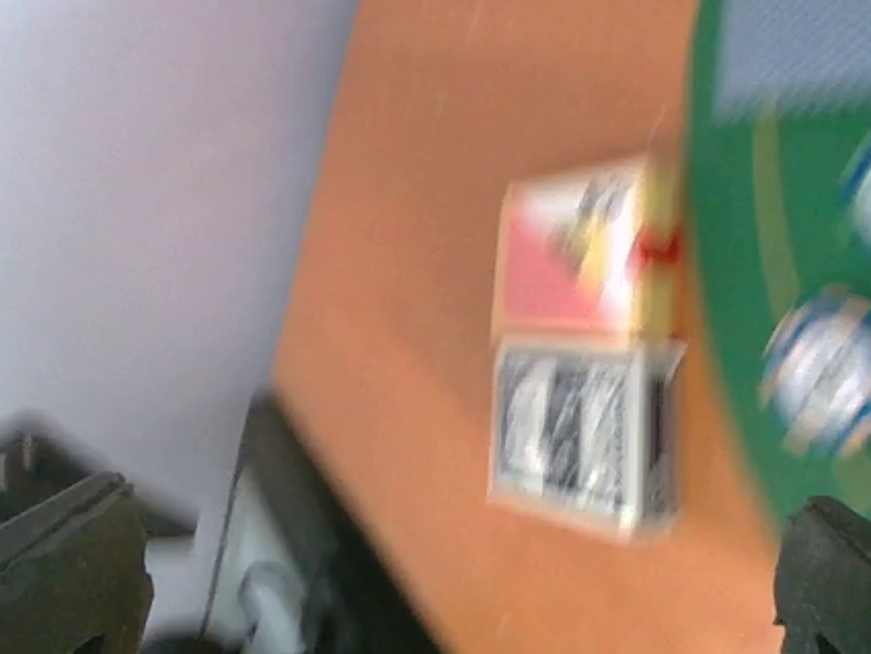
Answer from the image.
What is the distance that the fingertips are from the blue lattice-backed playing card at pixel 853,1? Tell me briefly.
Answer:
Distance is 21.4 cm.
